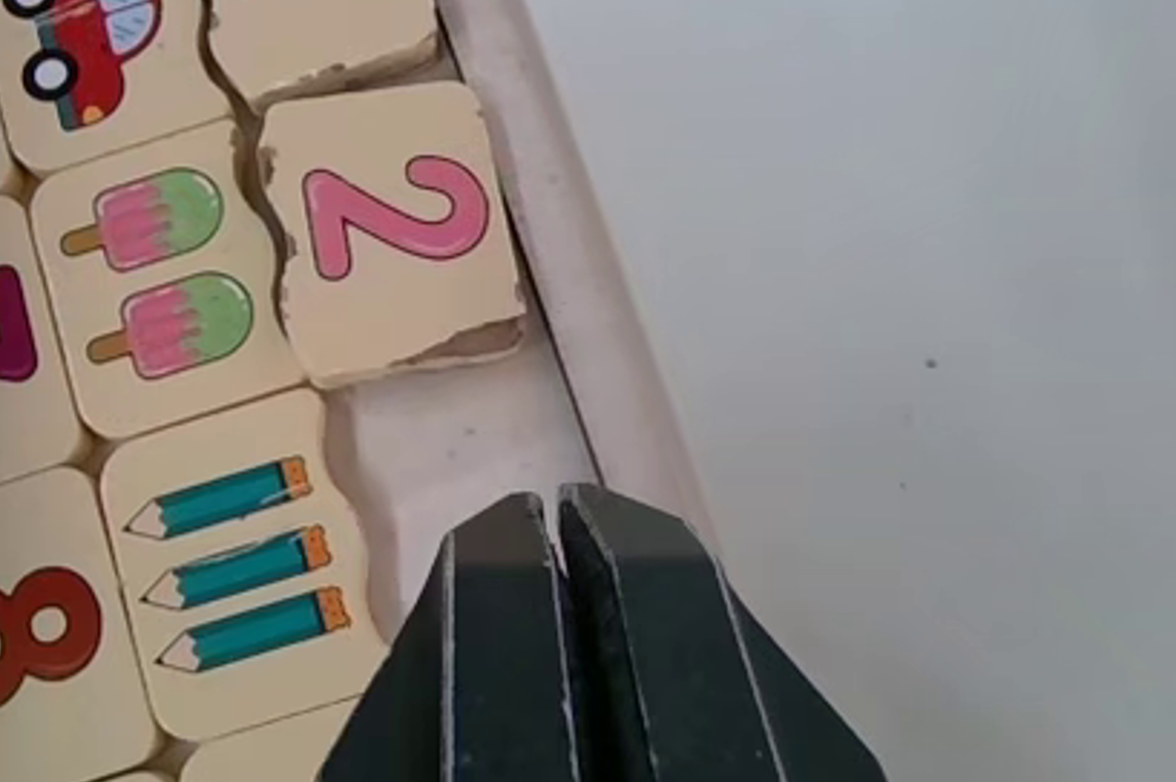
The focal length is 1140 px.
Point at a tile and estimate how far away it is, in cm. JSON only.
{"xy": [162, 268], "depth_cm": 13.8}
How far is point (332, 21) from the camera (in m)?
0.14
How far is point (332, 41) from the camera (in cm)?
14.1
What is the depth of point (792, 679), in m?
0.07
